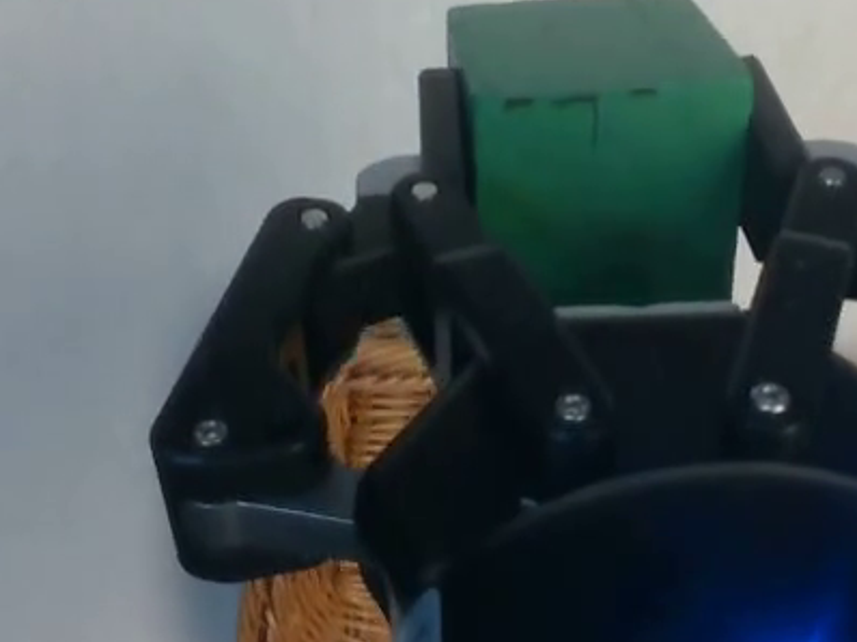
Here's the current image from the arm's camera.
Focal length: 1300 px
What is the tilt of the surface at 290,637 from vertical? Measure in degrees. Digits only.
23
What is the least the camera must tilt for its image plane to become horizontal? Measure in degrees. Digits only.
28
